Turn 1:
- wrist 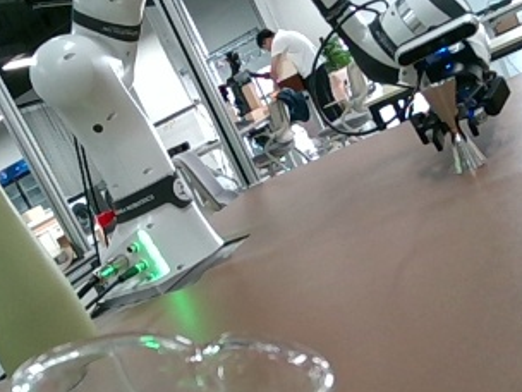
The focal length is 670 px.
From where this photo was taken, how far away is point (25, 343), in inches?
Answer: 18
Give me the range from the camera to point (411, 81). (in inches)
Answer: 36
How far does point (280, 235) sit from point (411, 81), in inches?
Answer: 11
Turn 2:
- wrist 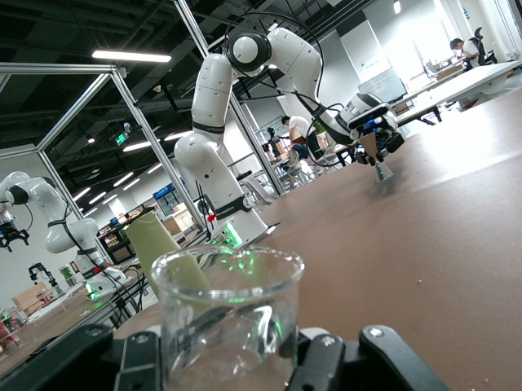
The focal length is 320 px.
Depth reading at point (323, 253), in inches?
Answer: 25
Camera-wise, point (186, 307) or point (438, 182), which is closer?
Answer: point (186, 307)
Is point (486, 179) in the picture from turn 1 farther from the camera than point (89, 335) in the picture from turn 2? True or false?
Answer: True
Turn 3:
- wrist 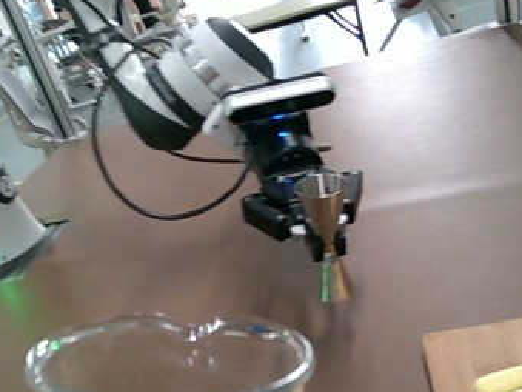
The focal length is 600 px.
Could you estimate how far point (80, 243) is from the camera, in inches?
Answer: 39
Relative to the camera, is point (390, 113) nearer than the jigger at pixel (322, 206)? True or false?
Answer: False
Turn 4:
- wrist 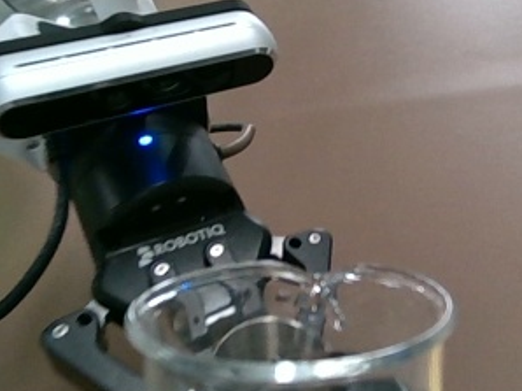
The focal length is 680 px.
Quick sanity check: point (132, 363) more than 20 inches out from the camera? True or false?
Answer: False
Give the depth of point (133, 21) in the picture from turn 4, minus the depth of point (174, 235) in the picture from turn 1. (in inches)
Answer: -30
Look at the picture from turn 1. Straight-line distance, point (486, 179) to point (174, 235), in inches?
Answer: 18
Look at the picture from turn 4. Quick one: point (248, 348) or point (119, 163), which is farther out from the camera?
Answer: point (119, 163)
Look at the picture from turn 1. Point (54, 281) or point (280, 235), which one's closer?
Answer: point (54, 281)
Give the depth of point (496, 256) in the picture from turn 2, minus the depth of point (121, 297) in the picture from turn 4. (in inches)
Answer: 4
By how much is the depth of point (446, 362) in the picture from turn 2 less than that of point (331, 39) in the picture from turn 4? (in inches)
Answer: 20
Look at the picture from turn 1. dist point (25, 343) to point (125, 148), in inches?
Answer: 23
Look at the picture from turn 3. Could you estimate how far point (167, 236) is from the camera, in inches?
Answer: 37
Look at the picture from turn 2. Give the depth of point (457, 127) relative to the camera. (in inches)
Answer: 43
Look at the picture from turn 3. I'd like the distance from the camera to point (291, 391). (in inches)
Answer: 5
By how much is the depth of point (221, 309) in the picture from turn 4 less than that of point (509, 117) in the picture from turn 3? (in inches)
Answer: 32
